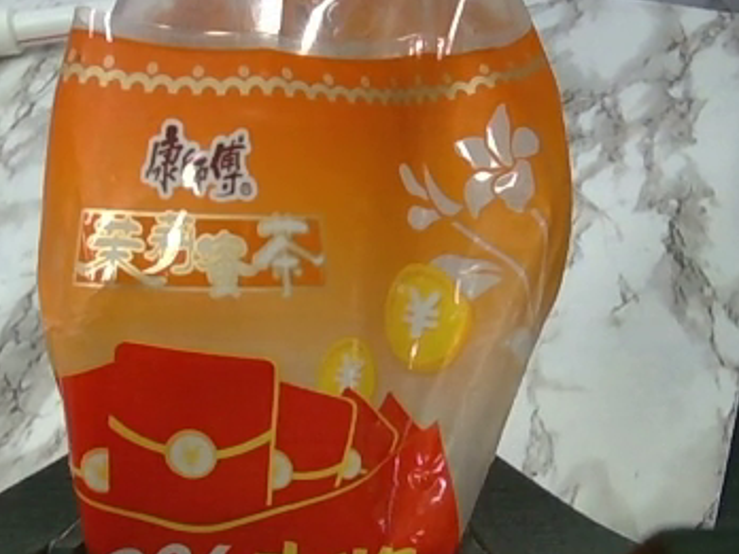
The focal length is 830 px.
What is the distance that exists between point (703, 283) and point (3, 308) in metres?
0.369

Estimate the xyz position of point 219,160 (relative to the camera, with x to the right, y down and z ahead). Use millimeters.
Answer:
(-13, -10, 72)

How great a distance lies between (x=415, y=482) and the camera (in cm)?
7.4

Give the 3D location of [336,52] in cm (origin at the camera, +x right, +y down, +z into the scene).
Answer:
(-0.3, -2.1, 7.8)

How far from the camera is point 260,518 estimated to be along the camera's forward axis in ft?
0.239

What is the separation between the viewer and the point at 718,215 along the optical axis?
462mm

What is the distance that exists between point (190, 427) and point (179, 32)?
35mm

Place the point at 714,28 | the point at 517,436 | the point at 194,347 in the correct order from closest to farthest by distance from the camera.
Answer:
the point at 194,347 → the point at 517,436 → the point at 714,28

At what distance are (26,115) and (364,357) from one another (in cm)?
55.9

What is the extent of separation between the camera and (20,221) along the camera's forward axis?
49.0cm

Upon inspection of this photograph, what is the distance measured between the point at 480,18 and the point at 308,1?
0.019 metres

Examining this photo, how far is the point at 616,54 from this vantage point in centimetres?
57.5

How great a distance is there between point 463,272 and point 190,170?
2.7cm

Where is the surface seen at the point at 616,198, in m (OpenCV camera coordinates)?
(0.139, -0.044, 0.476)

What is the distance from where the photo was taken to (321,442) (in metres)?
0.072

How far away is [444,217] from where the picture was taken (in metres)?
0.080

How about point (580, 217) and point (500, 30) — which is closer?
point (500, 30)

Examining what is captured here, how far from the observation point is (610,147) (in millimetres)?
507

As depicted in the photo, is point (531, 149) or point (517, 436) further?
point (517, 436)

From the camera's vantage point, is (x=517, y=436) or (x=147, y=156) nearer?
(x=147, y=156)

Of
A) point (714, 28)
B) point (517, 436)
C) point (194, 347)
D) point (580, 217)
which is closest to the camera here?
point (194, 347)

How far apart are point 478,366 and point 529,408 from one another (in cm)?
31.6

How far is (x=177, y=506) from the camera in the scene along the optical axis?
0.072 metres
